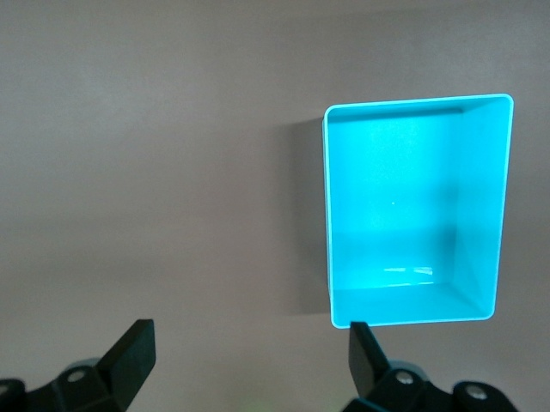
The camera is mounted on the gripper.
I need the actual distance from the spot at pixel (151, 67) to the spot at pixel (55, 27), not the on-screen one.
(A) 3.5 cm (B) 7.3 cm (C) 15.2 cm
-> (C)
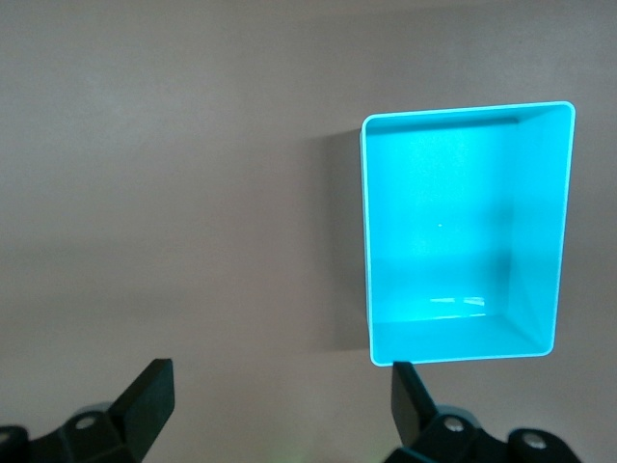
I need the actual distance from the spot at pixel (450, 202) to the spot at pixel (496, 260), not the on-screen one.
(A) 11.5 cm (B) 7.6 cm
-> (A)
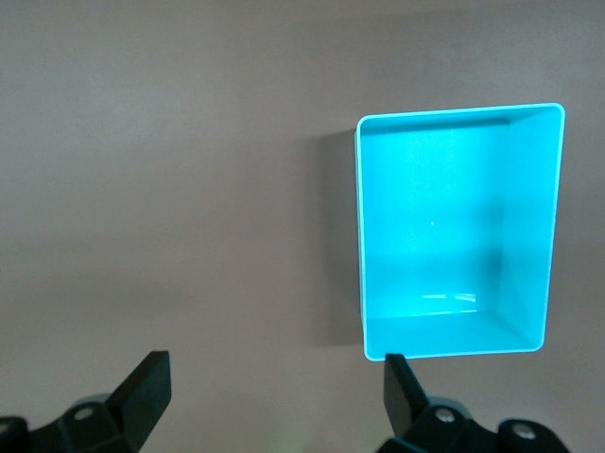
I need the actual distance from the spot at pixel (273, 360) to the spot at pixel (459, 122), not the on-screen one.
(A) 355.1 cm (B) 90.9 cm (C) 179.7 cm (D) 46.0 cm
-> (D)
